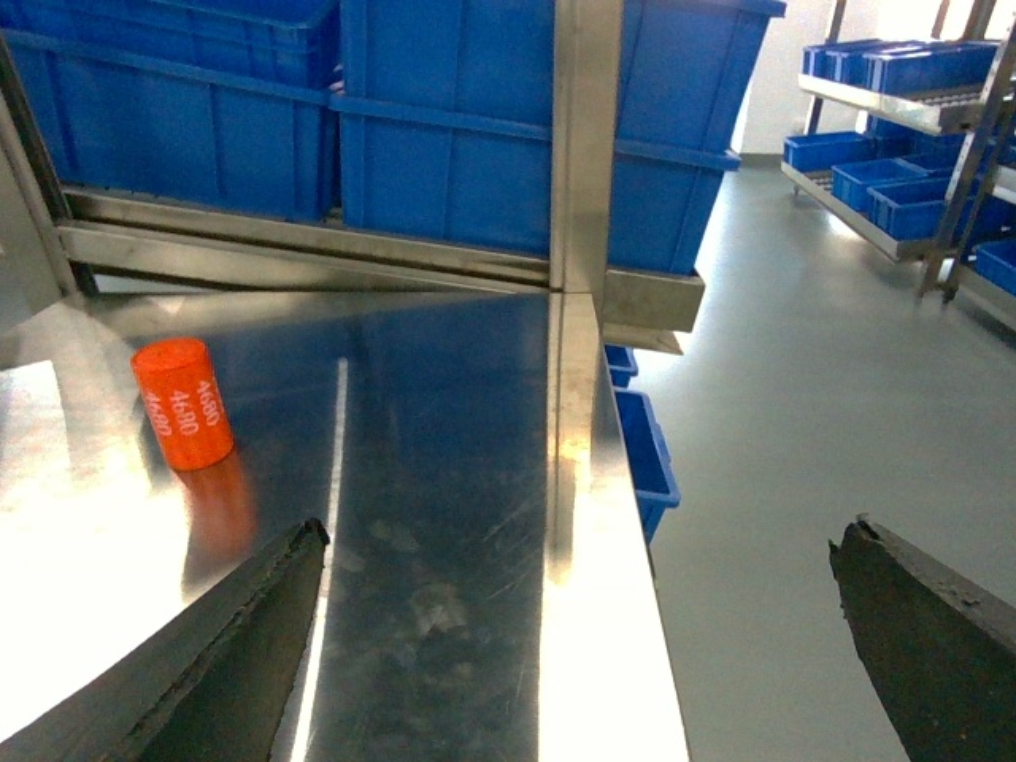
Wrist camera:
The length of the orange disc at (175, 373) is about 3.6 in.
